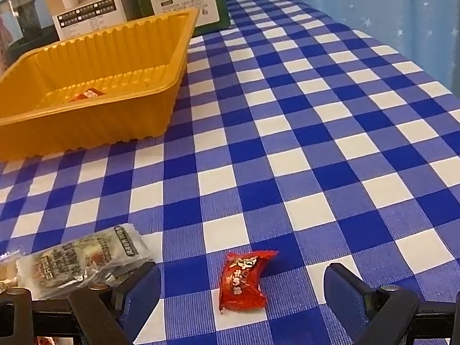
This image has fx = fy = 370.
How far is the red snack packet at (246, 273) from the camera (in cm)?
20.6
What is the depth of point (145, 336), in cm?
19.0
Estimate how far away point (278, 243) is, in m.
0.23
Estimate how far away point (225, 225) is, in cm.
24.4
